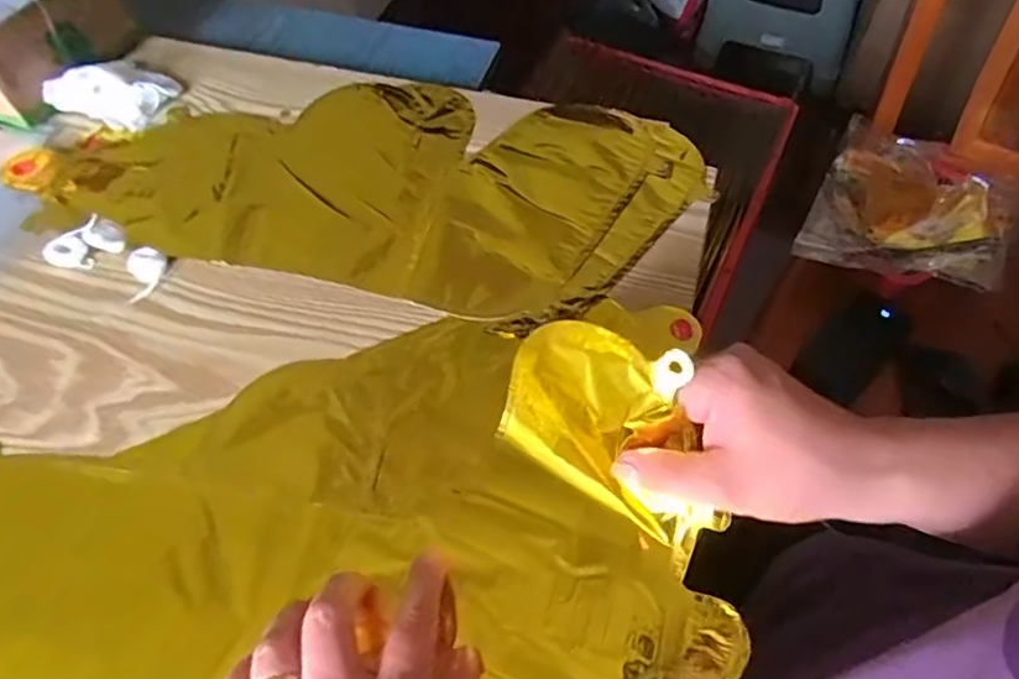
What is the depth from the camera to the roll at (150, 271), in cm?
43.7
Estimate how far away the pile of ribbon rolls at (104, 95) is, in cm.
52.2
